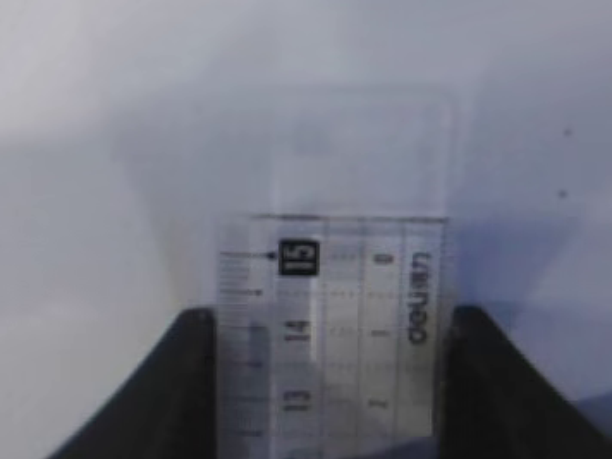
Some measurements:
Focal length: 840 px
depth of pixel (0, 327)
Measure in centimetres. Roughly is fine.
12 centimetres
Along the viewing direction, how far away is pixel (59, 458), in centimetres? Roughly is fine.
8 centimetres
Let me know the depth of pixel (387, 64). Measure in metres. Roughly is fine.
0.11 metres
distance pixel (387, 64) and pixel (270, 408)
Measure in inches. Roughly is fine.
2 inches
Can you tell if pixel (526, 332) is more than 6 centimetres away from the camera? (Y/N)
Y
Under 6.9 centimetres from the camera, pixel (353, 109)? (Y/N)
N
